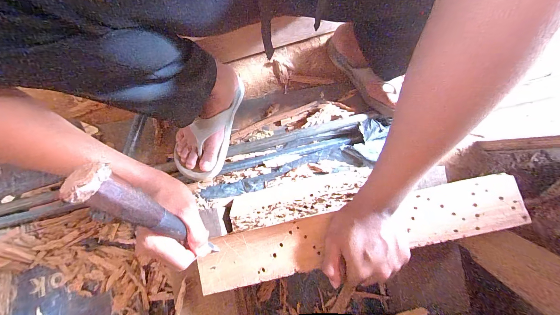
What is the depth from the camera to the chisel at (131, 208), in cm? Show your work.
Edges: (62, 183), (186, 229)
Real size parallel to the image plane ≈ 14.8 cm
Apparent size = sqrt((186 - 62)^2 + (229 - 183)^2) = 132 px
Focal length ≈ 240 px
Distance from the camera = focal length * real size / apparent size = 240 * 14.8 / 132 = 26.9 cm
